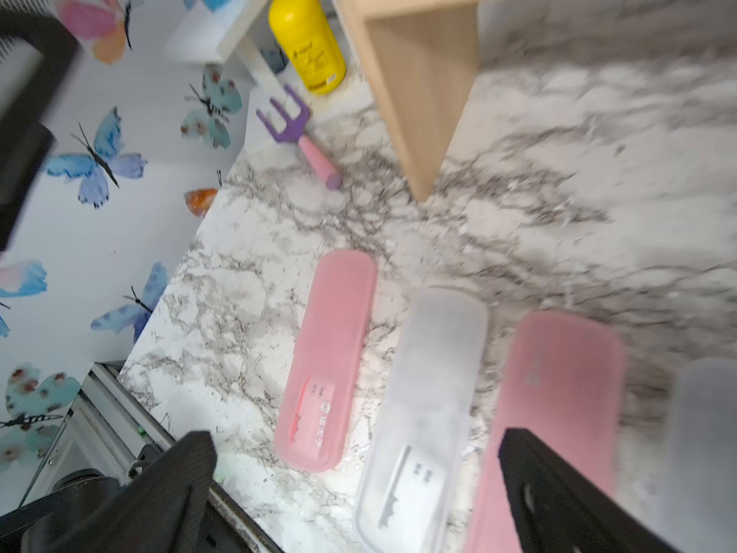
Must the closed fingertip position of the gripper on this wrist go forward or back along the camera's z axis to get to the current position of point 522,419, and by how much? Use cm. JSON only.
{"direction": "forward", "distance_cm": 16.9}

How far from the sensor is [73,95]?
399mm

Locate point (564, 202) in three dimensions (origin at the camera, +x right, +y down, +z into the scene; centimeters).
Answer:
(19.0, -6.7, 31.6)

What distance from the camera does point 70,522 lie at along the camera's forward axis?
22.2cm

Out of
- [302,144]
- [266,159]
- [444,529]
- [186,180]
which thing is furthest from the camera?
[186,180]

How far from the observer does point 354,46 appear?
0.218 meters

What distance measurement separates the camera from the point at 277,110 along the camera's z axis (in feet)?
1.670

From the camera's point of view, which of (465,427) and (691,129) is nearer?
(465,427)

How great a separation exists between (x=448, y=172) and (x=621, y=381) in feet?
0.814

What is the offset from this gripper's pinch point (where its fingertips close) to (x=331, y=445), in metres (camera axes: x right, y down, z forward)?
(-0.032, 0.105, 0.208)

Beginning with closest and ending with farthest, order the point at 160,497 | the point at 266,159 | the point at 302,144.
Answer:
the point at 160,497 → the point at 302,144 → the point at 266,159

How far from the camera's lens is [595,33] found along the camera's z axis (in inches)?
14.68

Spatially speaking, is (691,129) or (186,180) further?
(186,180)

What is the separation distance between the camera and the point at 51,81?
10.1 cm

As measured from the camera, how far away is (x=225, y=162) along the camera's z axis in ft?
2.003

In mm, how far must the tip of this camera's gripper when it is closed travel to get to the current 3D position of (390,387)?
223

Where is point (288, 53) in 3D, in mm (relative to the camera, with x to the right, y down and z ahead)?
(-113, -291, 423)

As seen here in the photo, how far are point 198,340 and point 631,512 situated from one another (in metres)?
0.471

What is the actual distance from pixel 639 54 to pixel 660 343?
289mm

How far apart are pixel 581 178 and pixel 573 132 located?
5.6 cm

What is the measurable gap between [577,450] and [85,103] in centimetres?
68.4

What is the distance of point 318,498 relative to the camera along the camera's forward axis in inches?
11.67

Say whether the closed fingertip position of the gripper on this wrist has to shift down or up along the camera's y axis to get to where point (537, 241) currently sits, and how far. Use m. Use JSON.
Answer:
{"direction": "up", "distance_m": 0.082}

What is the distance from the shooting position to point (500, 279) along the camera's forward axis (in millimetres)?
311

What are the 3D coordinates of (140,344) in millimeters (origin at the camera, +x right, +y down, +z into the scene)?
(-361, 99, 465)

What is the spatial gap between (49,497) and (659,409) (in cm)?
47.5
